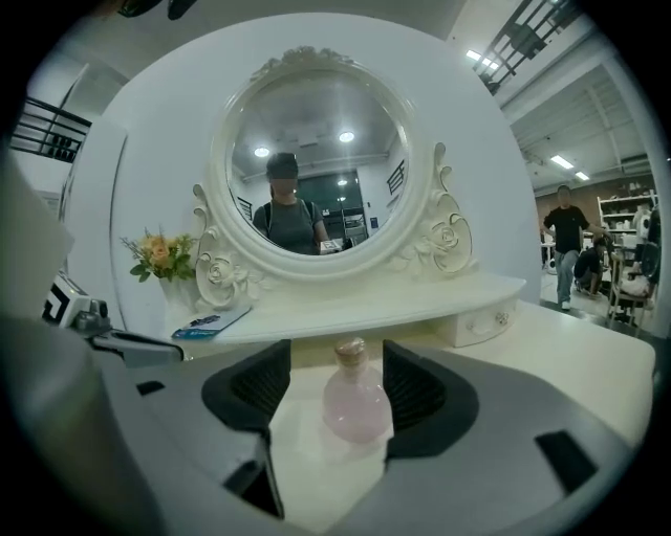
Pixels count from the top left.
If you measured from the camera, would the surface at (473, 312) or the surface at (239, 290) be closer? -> the surface at (473, 312)
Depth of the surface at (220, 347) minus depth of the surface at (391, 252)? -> -0.089 metres
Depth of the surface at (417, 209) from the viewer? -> 0.289 metres
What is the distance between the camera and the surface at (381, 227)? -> 0.315 metres
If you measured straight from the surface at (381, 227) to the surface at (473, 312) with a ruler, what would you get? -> 0.229 metres
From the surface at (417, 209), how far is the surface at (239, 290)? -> 0.416 metres
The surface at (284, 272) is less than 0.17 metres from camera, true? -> no
